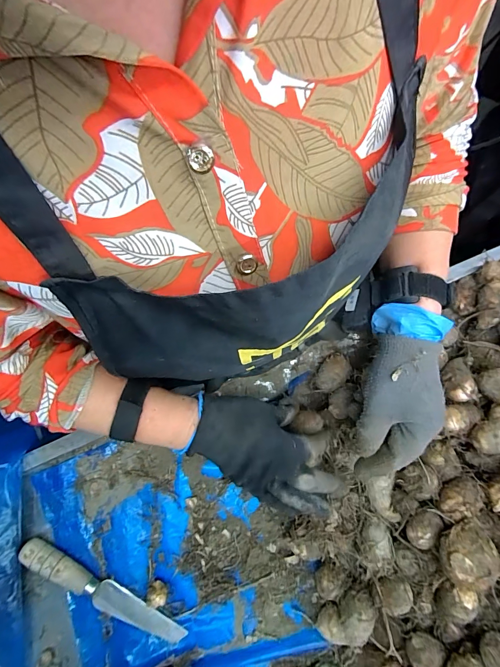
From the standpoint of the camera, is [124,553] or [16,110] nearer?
[16,110]

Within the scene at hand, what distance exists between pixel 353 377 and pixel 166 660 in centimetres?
38.3

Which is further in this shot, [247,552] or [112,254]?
[247,552]

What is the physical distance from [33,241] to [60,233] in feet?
0.040

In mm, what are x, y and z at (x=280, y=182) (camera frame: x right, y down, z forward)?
(15, -76, 171)

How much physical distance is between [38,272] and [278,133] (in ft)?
0.440

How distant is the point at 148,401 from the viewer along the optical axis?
30.9cm

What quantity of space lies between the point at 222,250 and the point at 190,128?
0.061m

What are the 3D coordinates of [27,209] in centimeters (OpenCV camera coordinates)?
(-9.4, -5.2, 14.2)

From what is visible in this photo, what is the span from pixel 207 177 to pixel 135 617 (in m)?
0.472

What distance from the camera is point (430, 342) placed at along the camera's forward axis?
0.290 meters

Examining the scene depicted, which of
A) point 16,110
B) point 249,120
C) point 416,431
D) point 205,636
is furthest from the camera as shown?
point 205,636

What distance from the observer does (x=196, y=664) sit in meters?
0.376

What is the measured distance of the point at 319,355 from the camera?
450 mm

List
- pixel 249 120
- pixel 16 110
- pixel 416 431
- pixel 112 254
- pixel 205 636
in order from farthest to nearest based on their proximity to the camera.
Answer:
pixel 205 636, pixel 416 431, pixel 112 254, pixel 249 120, pixel 16 110

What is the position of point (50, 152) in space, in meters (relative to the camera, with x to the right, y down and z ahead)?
(-0.081, -0.073, 0.137)

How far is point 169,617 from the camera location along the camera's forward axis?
0.389 m

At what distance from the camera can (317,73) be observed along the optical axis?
0.482 feet

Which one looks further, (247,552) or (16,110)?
(247,552)

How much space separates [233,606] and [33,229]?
0.444m

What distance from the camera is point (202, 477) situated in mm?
420

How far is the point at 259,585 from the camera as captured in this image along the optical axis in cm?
38.9

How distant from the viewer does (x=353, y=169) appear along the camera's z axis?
7.11 inches
